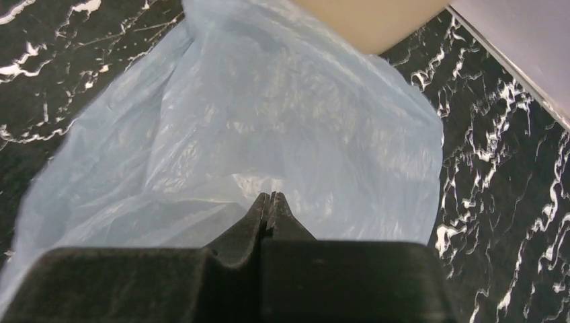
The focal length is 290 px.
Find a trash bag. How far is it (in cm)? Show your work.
Position in the image: (254, 110)
Opposite edges: (50, 161), (428, 102)
Apparent size = √((428 - 50)² + (161 - 102)²) = 383 px
Physical size ≈ 41.8 cm
Depth = focal length × physical size / apparent size = 290 × 41.8 / 383 = 31.7 cm
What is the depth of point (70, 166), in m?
0.262
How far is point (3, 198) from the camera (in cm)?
25.0
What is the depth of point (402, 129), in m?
0.355
